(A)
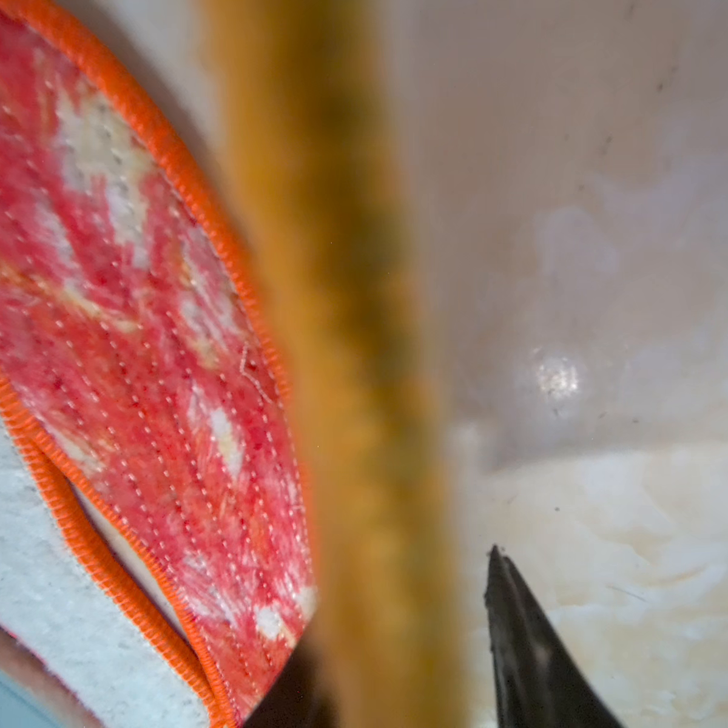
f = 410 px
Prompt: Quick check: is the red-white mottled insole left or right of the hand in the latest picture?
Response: left

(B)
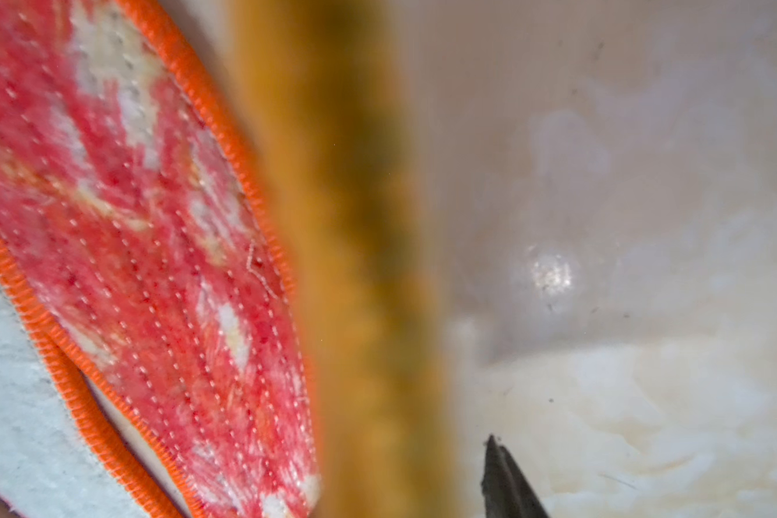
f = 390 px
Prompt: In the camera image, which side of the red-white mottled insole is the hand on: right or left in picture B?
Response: right

